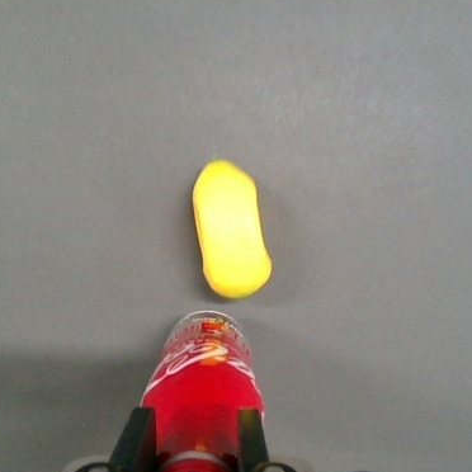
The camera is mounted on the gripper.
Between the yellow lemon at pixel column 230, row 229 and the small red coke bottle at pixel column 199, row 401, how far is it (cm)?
13.2 cm.
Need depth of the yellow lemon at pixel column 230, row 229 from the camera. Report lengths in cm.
28.5 cm.
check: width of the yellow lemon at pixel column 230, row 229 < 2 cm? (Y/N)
N.
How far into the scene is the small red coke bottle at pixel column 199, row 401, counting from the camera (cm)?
17.4 cm.
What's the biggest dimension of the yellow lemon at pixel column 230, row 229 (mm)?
86 mm.
